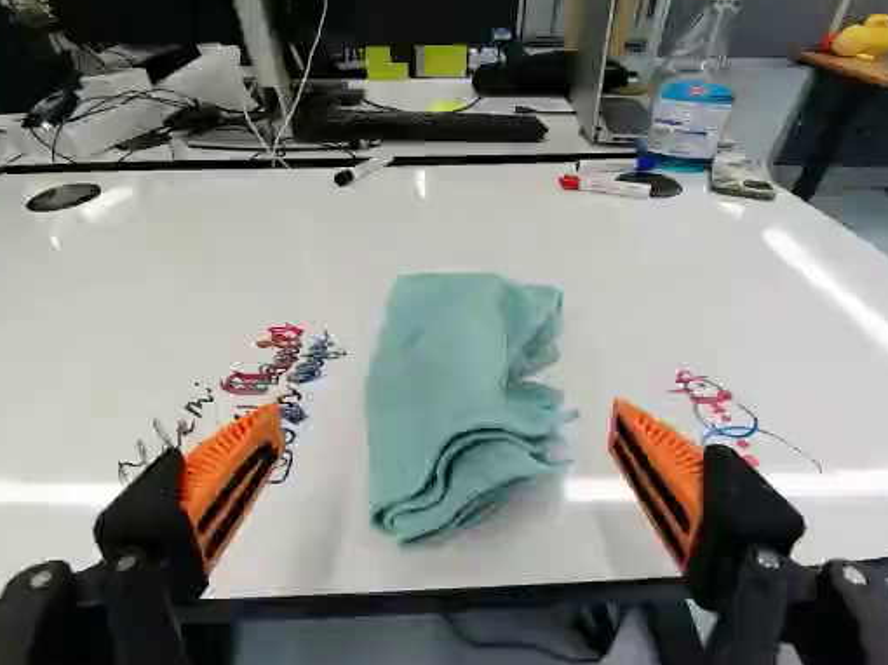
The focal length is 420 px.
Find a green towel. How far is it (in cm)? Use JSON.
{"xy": [457, 429], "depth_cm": 22.9}
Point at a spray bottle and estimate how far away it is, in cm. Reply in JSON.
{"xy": [693, 98], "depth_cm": 57.5}
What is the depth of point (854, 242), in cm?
47.5
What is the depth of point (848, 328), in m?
0.362
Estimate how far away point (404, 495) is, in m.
0.218
